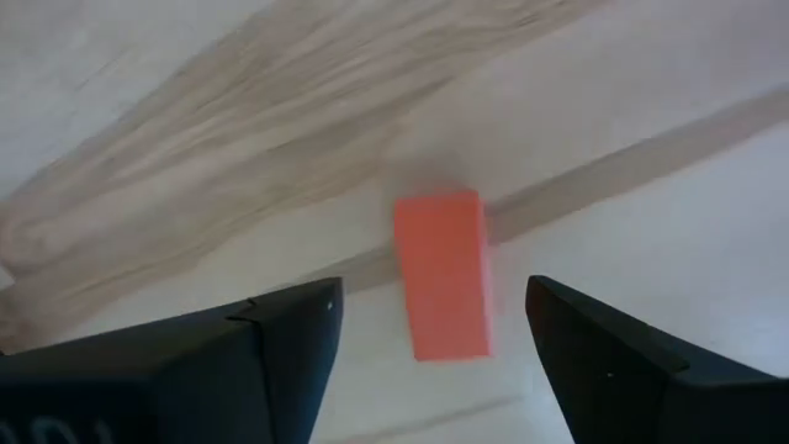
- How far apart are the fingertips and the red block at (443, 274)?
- about 0.031 m
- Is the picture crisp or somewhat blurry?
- Somewhat blurry
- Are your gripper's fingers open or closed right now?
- Open
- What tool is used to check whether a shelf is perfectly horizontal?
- A spirit level
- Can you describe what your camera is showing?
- A reddish rectangular block lies on a pale surface with brownish-grey streaks, between two dark gripper fingers.
